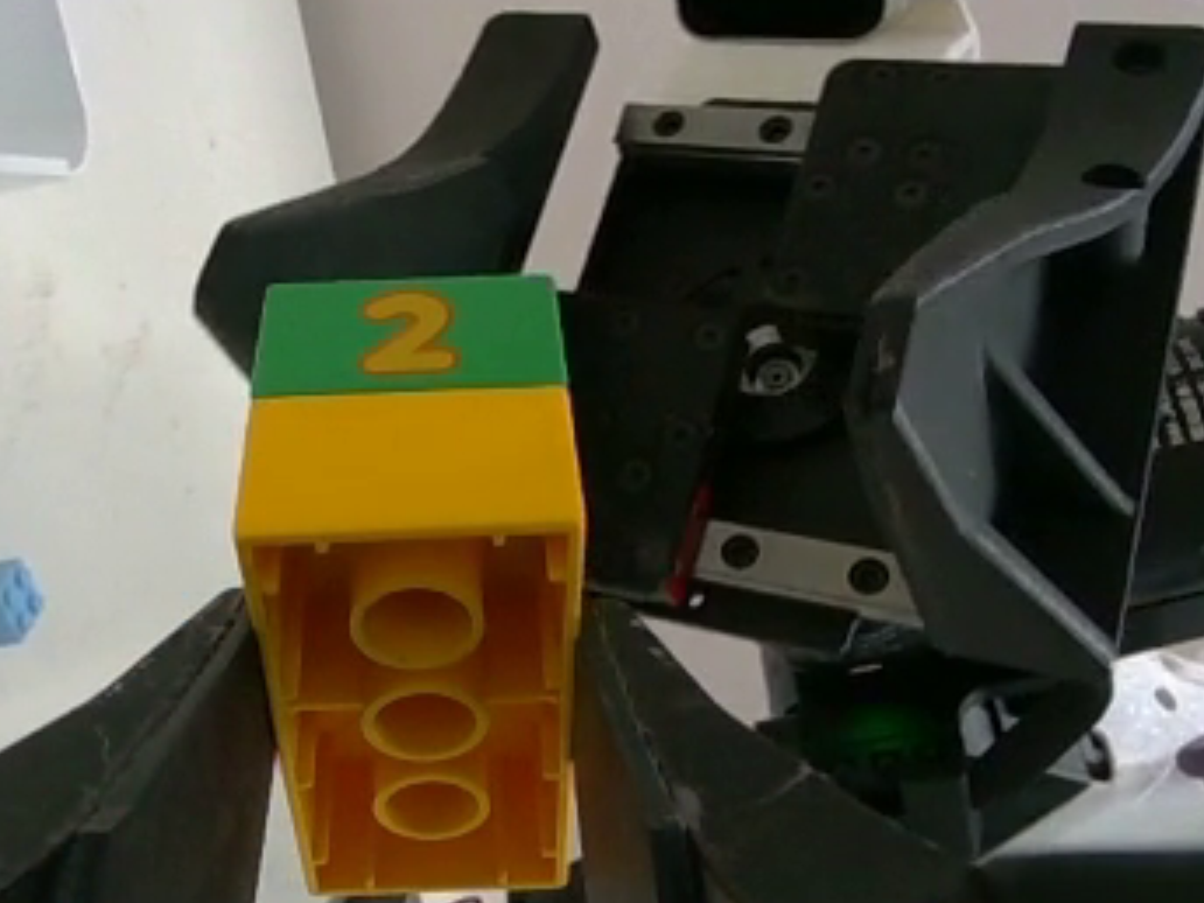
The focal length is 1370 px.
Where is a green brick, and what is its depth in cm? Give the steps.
Pixel: (432, 330)
Opposite edges: (262, 341), (559, 329)
Apparent size = √((559 − 262)² + (341 − 329)²) = 297 px
Physical size ≈ 3.0 cm
Depth = focal length × physical size ÷ apparent size = 1370 × 3.0 ÷ 297 = 13.8 cm
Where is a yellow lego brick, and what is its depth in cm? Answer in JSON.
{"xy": [407, 523], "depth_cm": 12.2}
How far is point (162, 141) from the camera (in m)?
0.51
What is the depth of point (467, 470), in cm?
12.7
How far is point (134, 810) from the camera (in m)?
0.09
